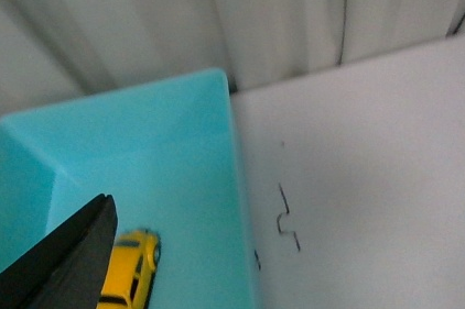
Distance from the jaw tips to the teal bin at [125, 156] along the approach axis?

0.33 meters

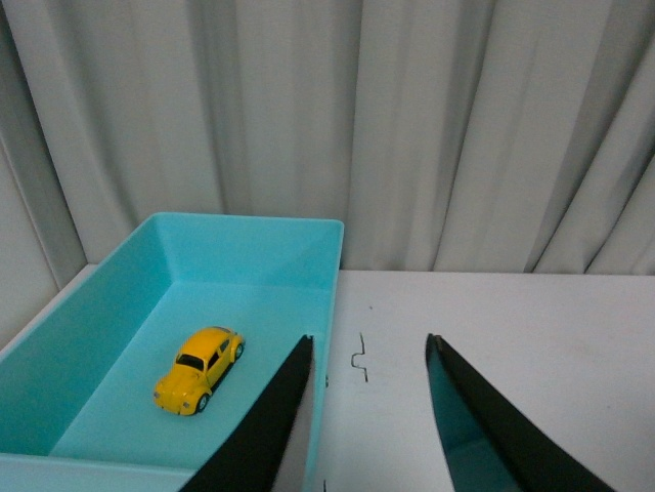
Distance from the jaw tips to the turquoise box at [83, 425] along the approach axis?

0.16 meters

